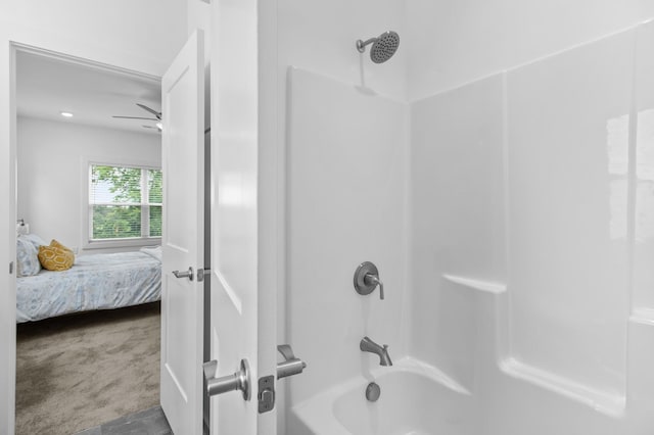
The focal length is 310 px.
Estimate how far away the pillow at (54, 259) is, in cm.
334.0
